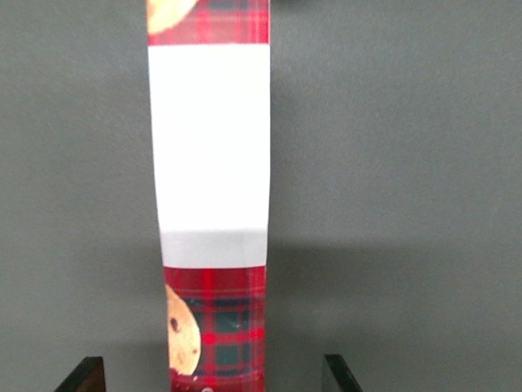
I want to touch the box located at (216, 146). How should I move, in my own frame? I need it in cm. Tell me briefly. I'd say 0.4 centimeters right, 8.8 centimeters up and 1.6 centimeters back.
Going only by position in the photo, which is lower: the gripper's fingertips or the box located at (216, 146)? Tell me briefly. In the photo, the gripper's fingertips appear lower than the box located at (216, 146).
